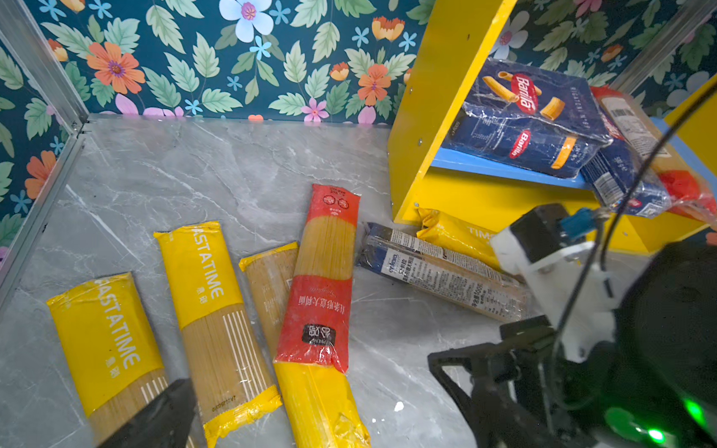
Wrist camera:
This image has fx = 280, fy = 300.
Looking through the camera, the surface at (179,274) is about 36 cm away.
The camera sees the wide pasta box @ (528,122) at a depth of 37 cm.
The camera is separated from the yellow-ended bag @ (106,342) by 29 cm.
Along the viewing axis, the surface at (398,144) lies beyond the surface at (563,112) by 13 cm.
